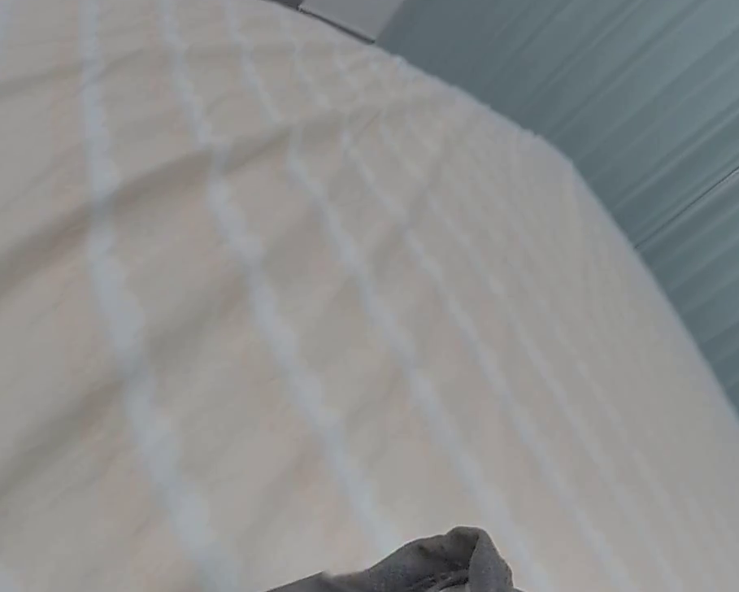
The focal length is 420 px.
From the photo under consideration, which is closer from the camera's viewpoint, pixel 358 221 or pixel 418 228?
pixel 358 221

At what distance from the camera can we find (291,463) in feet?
0.613

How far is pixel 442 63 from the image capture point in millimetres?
1859

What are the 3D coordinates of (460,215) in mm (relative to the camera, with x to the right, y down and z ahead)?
(95, -89, 450)

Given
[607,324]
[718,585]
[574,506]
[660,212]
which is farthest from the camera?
[660,212]

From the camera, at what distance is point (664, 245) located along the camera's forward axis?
1223 mm

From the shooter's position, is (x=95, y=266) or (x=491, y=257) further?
(x=491, y=257)

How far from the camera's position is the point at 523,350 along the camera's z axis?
35.6 cm

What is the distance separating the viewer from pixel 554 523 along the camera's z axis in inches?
9.57

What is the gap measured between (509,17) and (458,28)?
0.834 feet

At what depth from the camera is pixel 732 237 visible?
1055 mm

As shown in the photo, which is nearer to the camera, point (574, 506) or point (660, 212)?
point (574, 506)

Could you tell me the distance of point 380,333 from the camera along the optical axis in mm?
271

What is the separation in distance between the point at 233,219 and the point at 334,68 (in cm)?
33.5

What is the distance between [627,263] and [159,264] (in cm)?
92.7

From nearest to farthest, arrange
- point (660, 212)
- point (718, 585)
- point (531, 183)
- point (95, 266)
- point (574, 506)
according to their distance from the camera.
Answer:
point (95, 266) → point (574, 506) → point (718, 585) → point (531, 183) → point (660, 212)

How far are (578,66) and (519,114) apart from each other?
0.299m

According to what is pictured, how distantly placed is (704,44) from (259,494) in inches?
68.35

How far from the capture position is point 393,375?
0.837ft

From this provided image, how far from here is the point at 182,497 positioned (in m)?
0.154

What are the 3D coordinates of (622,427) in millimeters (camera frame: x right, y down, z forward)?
(267, 135, 379)

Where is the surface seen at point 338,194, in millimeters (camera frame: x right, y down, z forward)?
(-26, -80, 343)

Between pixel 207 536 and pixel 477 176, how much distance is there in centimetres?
53.2
